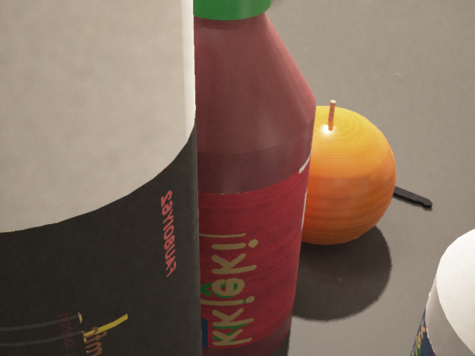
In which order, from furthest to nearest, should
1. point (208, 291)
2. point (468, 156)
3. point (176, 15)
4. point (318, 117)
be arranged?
point (468, 156)
point (318, 117)
point (208, 291)
point (176, 15)

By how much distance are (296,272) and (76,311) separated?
0.14 metres

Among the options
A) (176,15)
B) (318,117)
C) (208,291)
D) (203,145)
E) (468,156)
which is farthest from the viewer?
(468,156)

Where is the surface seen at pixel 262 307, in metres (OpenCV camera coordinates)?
(0.010, 0.050, 0.241)

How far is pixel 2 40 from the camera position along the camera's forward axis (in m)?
0.09

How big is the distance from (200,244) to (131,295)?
0.09 metres

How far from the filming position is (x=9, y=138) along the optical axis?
95 millimetres

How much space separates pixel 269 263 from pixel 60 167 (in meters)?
0.14

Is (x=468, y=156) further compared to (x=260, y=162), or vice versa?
(x=468, y=156)

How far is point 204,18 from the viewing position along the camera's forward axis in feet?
0.61

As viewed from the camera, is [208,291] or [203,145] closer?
[203,145]

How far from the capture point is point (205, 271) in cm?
22.3

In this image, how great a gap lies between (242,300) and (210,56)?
0.10 meters

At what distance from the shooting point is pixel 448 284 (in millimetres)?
162

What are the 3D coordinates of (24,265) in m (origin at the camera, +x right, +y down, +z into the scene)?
(-0.038, 0.016, 0.111)

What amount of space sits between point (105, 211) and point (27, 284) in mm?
20

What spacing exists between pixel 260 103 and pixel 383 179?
0.12m

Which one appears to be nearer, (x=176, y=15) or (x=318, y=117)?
(x=176, y=15)

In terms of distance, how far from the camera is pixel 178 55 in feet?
0.37

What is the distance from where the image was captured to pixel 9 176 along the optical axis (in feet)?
0.33

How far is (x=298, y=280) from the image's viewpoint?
0.983 ft

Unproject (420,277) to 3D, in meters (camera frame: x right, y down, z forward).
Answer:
(0.089, 0.049, 0.303)

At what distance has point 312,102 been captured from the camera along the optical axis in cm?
21.1
